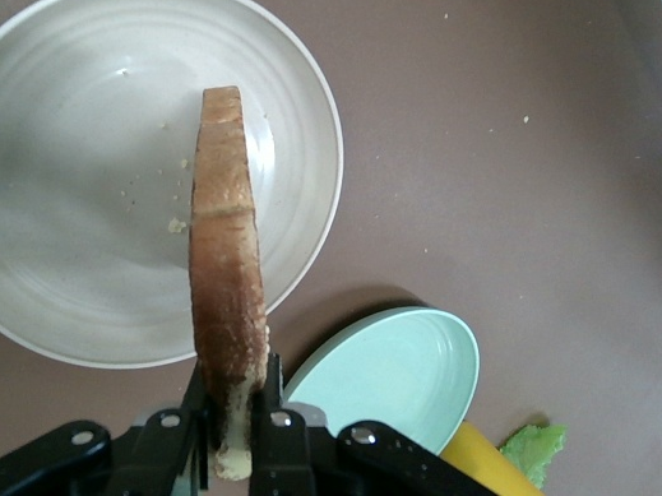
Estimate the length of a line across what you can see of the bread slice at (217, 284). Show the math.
Real size ≈ 1.8 cm
Endpoints: (192, 287), (261, 280)
Size in pixels = √((261 − 192)² + (287 − 280)²) = 69 px
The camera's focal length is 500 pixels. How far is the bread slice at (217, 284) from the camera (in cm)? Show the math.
Depth = focal length × real size / size in pixels = 500 × 1.8 / 69 = 13.0 cm
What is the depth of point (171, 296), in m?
0.28
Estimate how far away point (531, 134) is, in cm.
38.5
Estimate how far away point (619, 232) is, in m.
0.50
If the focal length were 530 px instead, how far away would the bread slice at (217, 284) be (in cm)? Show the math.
Depth = focal length × real size / size in pixels = 530 × 1.8 / 69 = 13.8 cm
